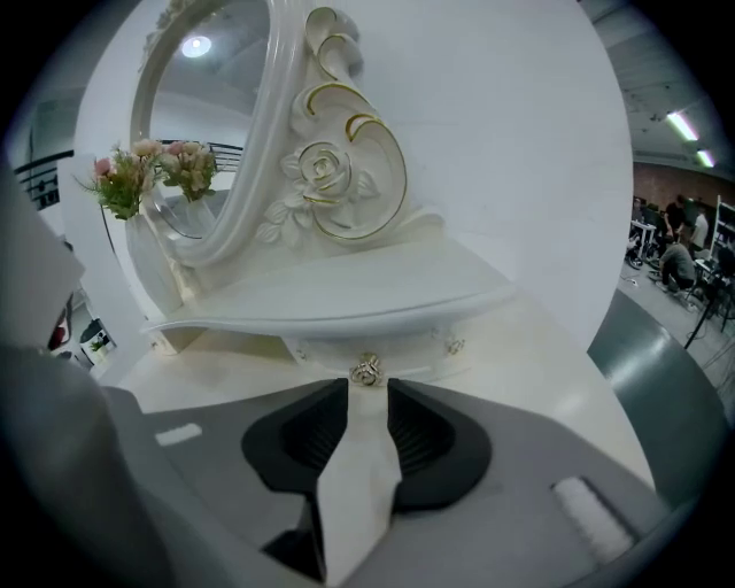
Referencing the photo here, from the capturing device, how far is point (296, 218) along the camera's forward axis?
0.197m

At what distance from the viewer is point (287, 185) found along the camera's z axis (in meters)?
0.176

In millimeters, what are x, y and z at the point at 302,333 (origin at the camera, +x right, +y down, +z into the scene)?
(-43, 27, 110)

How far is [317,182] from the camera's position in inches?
6.15

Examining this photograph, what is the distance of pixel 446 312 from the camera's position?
0.089 metres

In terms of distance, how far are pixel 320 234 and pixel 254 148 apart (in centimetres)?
13.6

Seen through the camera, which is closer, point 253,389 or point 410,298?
point 410,298

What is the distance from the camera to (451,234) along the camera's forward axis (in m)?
0.185

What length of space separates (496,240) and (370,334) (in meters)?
0.197

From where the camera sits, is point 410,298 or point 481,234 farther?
point 481,234

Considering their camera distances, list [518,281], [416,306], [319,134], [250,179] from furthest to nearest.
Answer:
[518,281]
[250,179]
[319,134]
[416,306]

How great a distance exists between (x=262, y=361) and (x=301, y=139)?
11.15 inches

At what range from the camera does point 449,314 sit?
0.293 feet

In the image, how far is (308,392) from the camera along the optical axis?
0.084 meters

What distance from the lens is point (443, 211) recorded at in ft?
0.568

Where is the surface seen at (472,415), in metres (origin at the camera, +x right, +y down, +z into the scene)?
(0.048, 0.056, 0.062)

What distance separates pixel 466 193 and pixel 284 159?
20.9 cm
